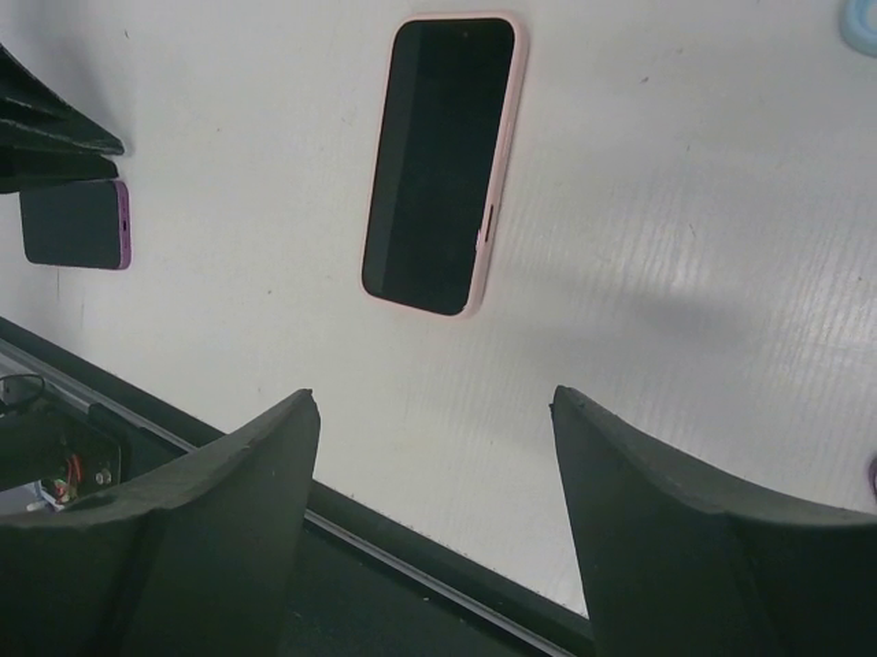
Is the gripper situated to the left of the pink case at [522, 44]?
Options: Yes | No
Yes
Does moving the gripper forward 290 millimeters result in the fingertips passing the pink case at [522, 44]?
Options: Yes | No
Yes
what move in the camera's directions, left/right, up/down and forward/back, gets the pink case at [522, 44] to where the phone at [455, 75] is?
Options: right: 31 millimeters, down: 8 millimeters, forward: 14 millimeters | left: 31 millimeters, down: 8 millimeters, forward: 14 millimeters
left: 31 millimeters, down: 8 millimeters, forward: 14 millimeters
